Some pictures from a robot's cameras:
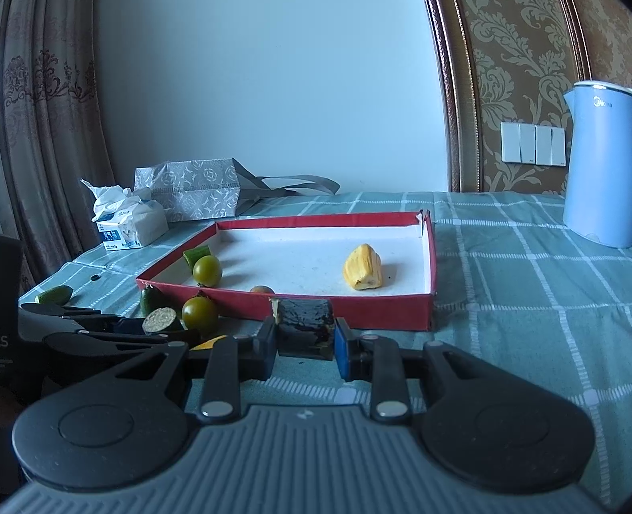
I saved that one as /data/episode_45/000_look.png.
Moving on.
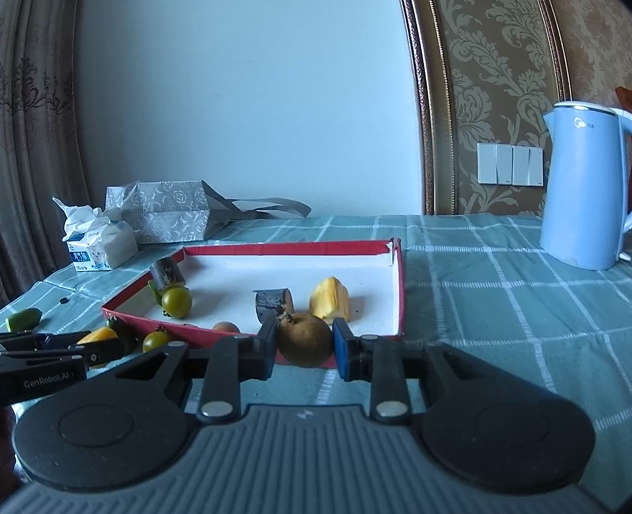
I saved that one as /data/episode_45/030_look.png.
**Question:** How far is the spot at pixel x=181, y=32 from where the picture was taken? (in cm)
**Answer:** 66.5 cm

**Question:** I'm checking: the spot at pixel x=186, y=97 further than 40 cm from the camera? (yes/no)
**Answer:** yes

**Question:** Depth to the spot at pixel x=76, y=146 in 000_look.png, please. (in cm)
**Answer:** 78.5 cm

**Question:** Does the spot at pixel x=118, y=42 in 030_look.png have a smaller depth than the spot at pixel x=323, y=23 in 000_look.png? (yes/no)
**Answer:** no

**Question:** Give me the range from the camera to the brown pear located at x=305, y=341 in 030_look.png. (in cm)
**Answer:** 12.1 cm

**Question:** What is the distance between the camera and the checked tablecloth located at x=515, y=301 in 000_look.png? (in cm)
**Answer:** 23.2 cm

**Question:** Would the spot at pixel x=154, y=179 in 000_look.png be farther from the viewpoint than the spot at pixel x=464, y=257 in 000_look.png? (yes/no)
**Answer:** yes

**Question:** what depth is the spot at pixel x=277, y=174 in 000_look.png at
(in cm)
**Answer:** 83.6 cm

